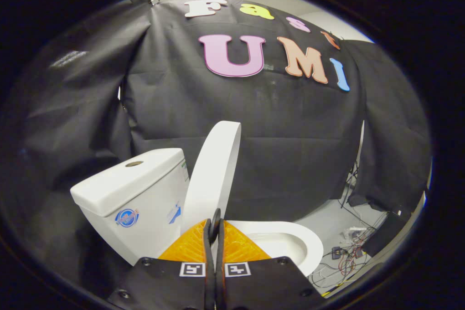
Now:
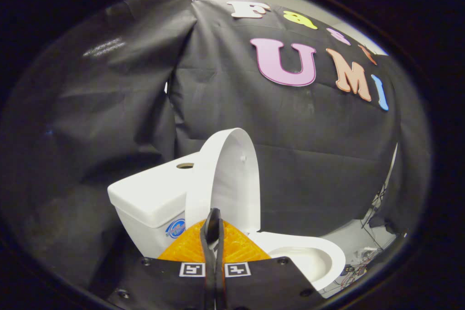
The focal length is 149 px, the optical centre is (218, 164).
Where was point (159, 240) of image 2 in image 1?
[113, 229]
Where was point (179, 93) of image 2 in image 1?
[131, 98]
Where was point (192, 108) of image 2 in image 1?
[144, 110]
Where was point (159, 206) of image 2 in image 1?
[103, 198]
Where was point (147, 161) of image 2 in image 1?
[102, 163]
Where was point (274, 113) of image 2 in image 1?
[223, 105]
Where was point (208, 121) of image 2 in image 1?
[160, 121]
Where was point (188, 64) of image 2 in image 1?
[138, 69]
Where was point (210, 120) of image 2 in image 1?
[162, 119]
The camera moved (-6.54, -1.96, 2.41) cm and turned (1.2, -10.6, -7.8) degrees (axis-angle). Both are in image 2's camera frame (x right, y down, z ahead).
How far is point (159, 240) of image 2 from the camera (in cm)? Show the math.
Match in image 1: (113, 229)
Lens distortion: too large to triangulate
Depth ≈ 17.0 cm
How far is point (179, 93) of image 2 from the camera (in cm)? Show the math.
Match in image 1: (131, 98)
Lens distortion: too large to triangulate
Depth ≈ 54.1 cm
